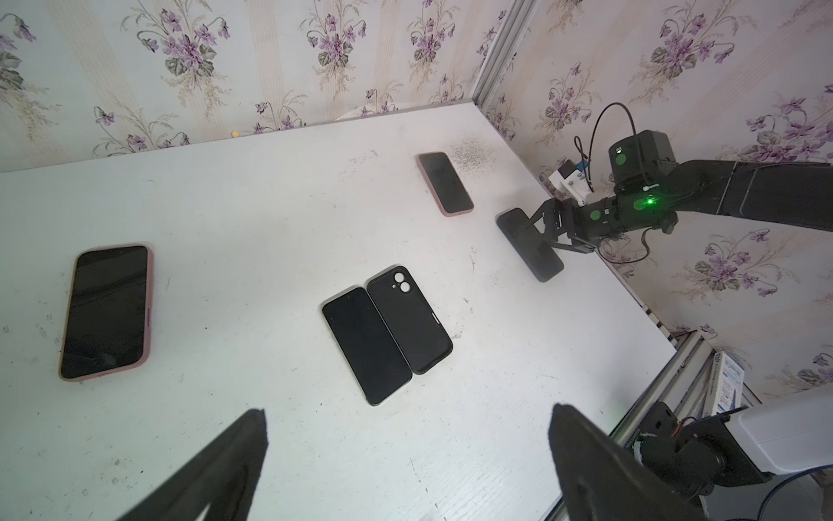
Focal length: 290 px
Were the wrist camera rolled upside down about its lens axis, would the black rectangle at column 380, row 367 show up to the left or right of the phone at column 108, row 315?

left

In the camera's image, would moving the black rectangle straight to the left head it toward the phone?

yes

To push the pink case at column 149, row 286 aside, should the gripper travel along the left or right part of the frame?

left

